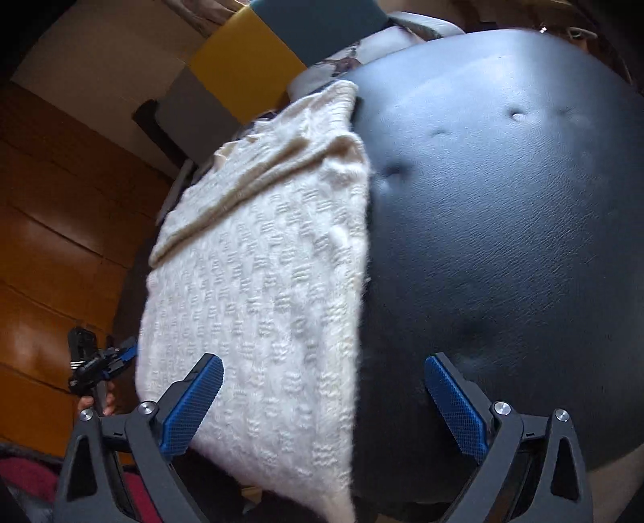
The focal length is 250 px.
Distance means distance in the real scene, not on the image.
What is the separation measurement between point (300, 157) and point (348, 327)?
19.3cm

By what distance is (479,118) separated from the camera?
0.132 meters

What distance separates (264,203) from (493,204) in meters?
0.224

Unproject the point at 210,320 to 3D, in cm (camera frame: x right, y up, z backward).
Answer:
(-11.8, -4.1, -24.2)

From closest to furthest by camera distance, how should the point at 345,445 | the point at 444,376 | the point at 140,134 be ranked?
1. the point at 444,376
2. the point at 345,445
3. the point at 140,134

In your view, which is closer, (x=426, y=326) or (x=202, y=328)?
(x=426, y=326)

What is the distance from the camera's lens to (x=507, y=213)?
0.107m

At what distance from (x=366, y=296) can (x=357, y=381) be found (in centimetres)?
5.2

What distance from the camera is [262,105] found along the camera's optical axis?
2.771 ft

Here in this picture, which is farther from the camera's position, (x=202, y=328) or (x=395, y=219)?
(x=202, y=328)

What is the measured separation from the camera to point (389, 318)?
0.447 ft

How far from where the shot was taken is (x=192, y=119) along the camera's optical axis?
0.903 metres

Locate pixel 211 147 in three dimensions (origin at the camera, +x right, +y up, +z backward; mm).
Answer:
(-555, 675, -1032)

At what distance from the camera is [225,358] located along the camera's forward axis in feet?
0.671

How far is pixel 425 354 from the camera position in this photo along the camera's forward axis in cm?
11.6

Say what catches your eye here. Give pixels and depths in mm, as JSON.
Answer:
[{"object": "cream sweater", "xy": [262, 290], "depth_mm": 208}]

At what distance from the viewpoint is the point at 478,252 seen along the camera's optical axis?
4.52 inches

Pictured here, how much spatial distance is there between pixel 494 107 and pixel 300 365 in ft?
0.823
